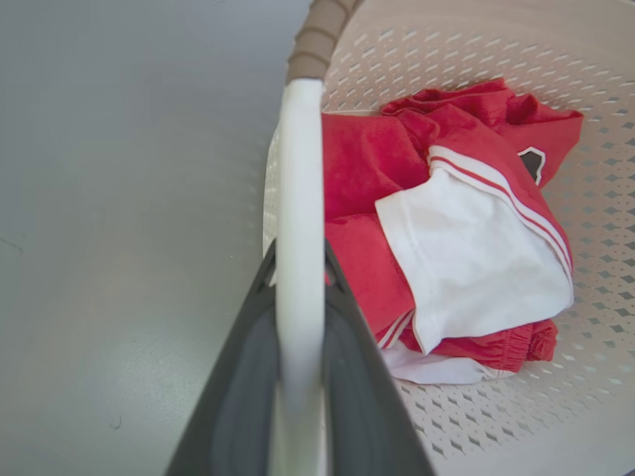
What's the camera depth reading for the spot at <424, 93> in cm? ~20.8 cm
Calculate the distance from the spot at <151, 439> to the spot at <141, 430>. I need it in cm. ~1.0 cm
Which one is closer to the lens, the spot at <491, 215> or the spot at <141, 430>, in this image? the spot at <491, 215>
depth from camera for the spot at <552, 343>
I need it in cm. ~23.5 cm
